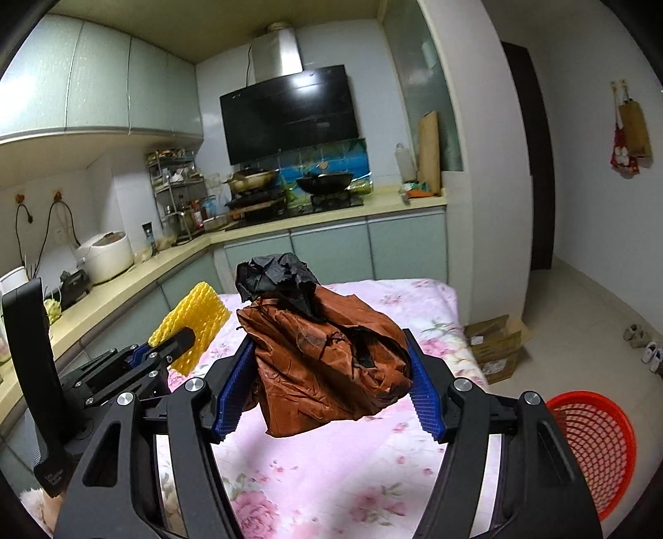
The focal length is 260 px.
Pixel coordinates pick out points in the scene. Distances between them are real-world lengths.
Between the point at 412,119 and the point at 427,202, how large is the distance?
0.654 metres

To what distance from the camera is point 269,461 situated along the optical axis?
8.58 inches

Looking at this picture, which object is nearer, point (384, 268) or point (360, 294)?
point (360, 294)

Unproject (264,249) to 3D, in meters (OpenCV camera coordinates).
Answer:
(-0.316, -0.109, 1.216)

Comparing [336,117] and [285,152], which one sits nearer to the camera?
[336,117]

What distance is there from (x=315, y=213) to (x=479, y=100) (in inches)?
34.66

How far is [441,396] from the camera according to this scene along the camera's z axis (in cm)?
6.8

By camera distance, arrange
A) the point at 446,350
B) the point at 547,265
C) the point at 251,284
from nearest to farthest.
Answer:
the point at 251,284, the point at 446,350, the point at 547,265

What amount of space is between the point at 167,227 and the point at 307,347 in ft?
5.273

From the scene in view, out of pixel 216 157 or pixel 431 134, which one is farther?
pixel 216 157

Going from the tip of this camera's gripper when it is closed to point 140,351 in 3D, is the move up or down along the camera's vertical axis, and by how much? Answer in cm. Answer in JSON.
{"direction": "down", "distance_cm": 2.4}

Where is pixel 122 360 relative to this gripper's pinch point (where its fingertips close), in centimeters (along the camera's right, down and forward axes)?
(-16.7, 3.5, 1.6)

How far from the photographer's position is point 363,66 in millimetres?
1272

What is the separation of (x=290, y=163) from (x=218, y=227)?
0.628 metres

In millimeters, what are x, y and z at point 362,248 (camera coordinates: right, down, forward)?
(157, -111, 1177)

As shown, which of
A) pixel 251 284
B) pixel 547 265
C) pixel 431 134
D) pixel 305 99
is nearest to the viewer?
pixel 251 284

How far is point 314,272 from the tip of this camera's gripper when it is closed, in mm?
1110

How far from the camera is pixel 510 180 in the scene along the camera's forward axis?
0.749 meters

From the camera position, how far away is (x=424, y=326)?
40.3 centimetres

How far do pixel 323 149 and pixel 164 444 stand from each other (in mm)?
1661

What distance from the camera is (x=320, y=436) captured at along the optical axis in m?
0.247

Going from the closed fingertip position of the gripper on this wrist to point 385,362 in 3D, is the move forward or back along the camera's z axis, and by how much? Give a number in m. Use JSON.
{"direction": "back", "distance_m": 0.037}

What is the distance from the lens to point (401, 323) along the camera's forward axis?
0.421m

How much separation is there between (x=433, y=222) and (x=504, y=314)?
0.556m

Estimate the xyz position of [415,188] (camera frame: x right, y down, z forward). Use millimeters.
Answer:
(525, -508, 1425)

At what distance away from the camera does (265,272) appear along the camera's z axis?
10.0 centimetres

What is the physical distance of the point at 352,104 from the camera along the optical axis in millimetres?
1297
